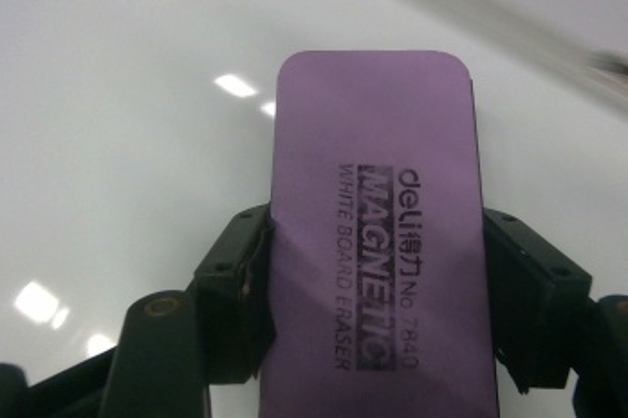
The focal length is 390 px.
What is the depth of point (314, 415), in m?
0.08
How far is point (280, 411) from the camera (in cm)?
7.6
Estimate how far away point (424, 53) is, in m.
0.09
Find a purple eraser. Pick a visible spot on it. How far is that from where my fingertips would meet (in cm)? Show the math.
Where the fingertips would meet: pixel (364, 238), depth ≈ 11.2 cm
Purple eraser: pixel (378, 364), depth ≈ 7.8 cm
Ahead = object depth - fingertip depth = 7.8 - 11.2 = -3.4 cm
Right of the fingertips ≈ 0.0 cm
Down from the fingertips ≈ 2.3 cm
Straight-line distance = √(ahead² + right² + down²) = √((-3.4)² + 0.0² + 2.3²) = 4.1 cm
